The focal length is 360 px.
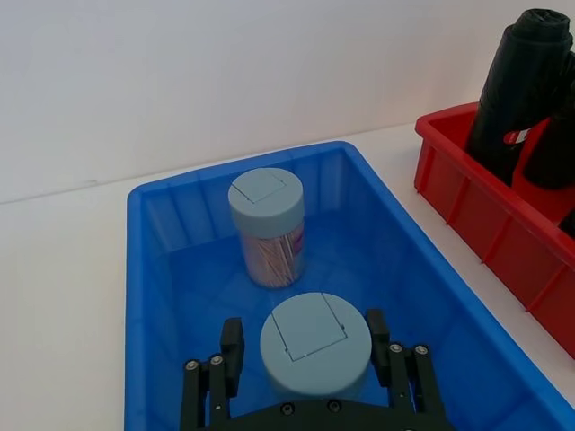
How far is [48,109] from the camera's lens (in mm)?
306

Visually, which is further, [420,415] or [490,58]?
[490,58]

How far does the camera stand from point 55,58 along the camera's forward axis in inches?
11.11

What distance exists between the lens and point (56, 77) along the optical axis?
0.291 meters

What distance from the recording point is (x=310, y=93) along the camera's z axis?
0.371 m

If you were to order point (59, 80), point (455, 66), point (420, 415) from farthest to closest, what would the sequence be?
point (455, 66), point (59, 80), point (420, 415)

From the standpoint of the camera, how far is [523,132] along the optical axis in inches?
9.56

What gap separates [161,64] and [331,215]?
201 mm

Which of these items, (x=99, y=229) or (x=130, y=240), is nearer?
(x=130, y=240)

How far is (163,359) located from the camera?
18.9cm

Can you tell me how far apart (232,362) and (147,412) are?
0.039m

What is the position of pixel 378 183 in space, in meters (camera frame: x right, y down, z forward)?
(0.063, -0.019, 0.249)

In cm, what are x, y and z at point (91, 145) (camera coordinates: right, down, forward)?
(-19.0, -6.3, 33.8)

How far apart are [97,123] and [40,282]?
14.7cm

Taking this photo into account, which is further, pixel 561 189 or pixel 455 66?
pixel 455 66

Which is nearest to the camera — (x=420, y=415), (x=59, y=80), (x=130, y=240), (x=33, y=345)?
(x=420, y=415)

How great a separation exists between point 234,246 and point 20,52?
0.737ft

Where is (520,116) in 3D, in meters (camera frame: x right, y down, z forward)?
(0.154, -0.063, 0.234)

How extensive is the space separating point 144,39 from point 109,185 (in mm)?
154

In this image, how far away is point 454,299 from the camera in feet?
0.597

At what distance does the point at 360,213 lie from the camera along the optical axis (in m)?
0.274

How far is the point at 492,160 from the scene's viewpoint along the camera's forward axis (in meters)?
0.261
